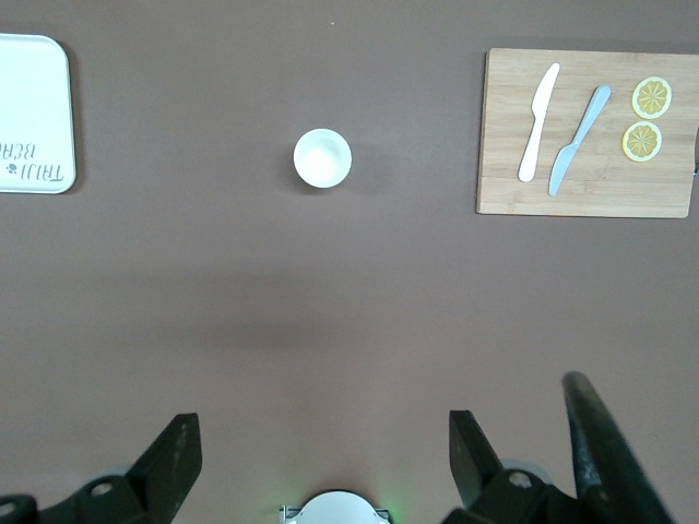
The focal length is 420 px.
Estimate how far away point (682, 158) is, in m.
0.647
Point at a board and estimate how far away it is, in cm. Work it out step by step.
Pixel: (639, 190)
Edges: (586, 215), (591, 52)
Apparent span = sqrt((591 - 586)^2 + (215 - 52)^2) = 163 px
True span: about 24.1 cm
Distance = focal length * true span / apparent span = 420 * 24.1 / 163 = 62.1 cm
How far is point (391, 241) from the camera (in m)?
0.661
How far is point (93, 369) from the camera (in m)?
0.682
